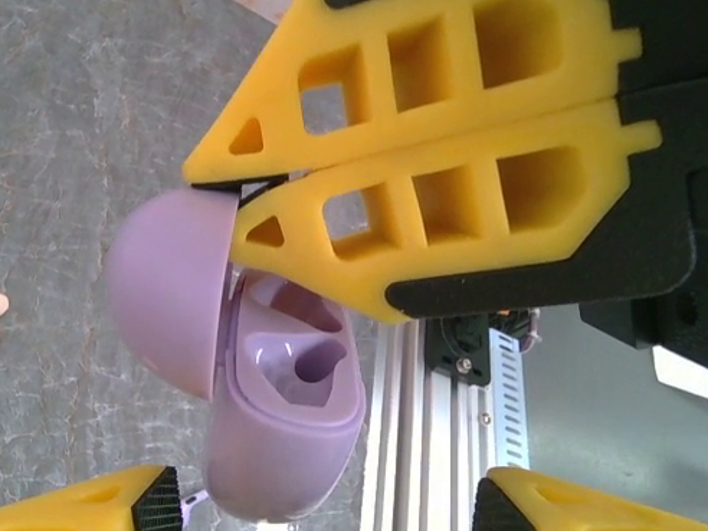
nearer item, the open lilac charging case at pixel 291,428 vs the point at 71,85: the open lilac charging case at pixel 291,428
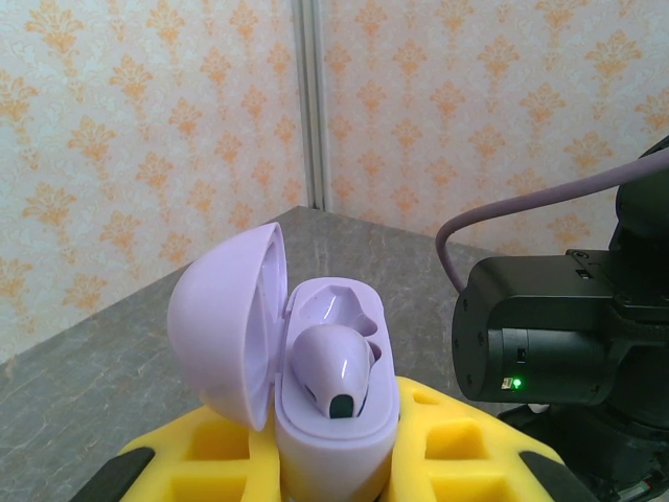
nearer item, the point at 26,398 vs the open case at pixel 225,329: the open case at pixel 225,329
